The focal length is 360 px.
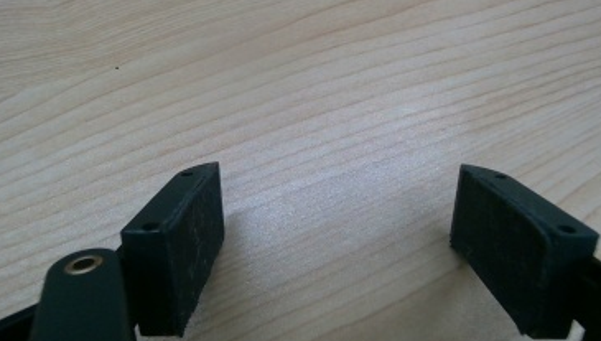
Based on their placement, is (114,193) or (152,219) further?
(114,193)

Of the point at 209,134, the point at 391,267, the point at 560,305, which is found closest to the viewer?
the point at 560,305

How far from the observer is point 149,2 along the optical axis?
159 millimetres

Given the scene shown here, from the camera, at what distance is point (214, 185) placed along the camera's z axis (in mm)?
86

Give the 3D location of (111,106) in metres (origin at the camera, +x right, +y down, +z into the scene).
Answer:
(-0.069, -0.023, 0.130)

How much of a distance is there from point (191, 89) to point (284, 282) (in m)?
0.08

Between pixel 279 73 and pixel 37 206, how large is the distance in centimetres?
9.2

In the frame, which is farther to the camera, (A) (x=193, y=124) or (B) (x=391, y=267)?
(A) (x=193, y=124)

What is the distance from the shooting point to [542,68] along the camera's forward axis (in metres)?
0.14

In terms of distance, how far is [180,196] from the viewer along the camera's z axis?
0.237 feet

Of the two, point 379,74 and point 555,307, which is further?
point 379,74

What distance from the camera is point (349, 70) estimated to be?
138mm

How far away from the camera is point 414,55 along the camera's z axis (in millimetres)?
142

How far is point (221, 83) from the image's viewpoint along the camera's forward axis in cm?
13.5

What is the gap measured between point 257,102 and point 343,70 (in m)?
0.04

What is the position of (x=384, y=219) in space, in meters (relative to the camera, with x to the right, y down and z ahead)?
(0.025, 0.015, 0.108)

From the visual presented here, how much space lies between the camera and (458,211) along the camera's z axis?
9.1cm

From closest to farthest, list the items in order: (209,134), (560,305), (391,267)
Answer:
(560,305) → (391,267) → (209,134)

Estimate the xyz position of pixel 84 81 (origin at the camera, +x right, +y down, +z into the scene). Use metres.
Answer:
(-0.082, -0.034, 0.136)

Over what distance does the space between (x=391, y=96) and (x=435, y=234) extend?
0.05 metres

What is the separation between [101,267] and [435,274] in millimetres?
83

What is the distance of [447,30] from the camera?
0.15m

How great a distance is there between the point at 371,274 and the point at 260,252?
0.03 meters
